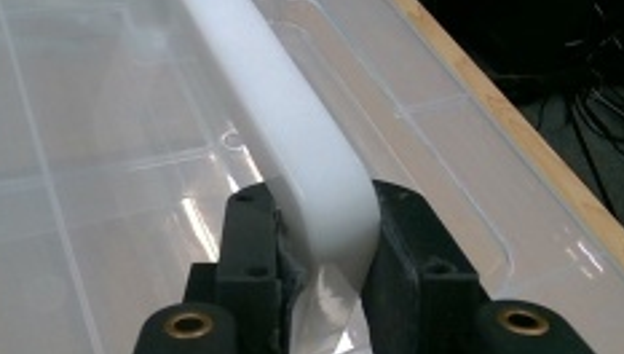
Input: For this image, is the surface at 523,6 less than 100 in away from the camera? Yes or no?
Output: Yes.
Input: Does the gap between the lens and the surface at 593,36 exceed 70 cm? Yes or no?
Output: Yes.
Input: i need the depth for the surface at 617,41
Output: Approx. 173.7 cm.
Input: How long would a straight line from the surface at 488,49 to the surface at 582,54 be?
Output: Approx. 25.1 cm.
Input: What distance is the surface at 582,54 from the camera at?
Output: Approx. 164.9 cm.
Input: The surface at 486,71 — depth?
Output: Approx. 169.3 cm.
